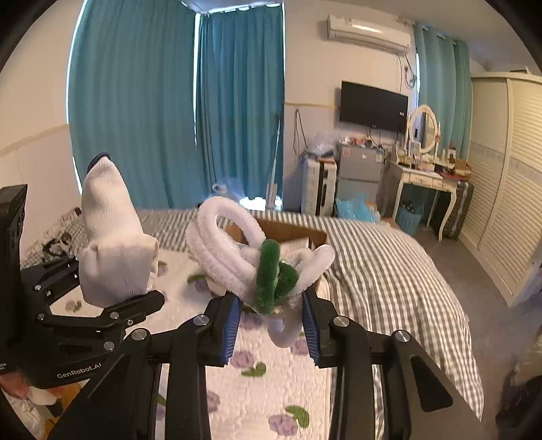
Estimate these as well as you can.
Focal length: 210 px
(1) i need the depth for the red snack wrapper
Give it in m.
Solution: No red snack wrapper in view.
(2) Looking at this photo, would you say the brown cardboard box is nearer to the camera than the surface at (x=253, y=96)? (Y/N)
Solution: Y.
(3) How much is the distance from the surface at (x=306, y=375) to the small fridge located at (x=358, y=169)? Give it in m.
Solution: Around 1.70 m.
